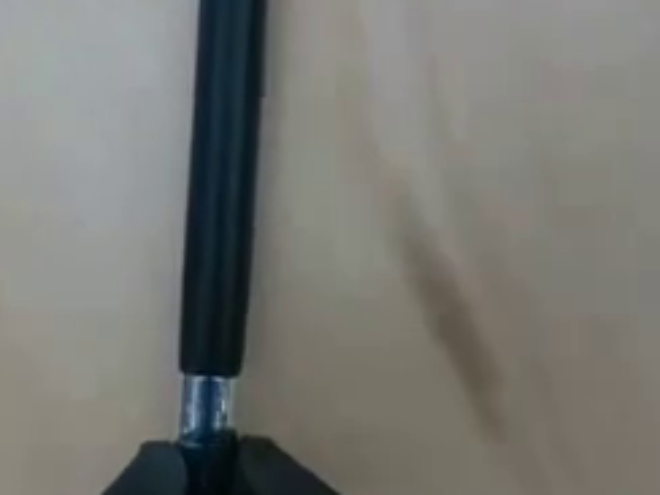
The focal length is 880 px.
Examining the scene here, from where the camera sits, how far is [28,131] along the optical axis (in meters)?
0.107

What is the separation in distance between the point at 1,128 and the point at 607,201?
0.231 feet

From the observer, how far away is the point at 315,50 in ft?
0.333

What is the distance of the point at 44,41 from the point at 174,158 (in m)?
0.022

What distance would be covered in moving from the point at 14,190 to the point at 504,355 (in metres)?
0.062

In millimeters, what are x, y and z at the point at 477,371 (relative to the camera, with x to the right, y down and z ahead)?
(16, 14, 102)

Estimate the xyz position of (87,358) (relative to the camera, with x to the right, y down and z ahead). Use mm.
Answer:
(-31, 14, 108)

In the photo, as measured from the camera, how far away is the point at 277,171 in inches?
4.05

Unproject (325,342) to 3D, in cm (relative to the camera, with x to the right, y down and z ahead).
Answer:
(-0.1, 1.1, 10.4)

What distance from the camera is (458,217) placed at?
0.331 feet

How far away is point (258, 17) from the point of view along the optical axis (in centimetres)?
9.9

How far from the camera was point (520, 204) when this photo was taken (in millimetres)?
100

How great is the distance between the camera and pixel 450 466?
10.3 cm

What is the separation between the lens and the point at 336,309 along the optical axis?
0.339 ft

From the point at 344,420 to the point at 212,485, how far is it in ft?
0.056

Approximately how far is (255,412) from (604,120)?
4.8 cm

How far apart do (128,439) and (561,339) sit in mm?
52

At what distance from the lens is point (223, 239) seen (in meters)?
0.099
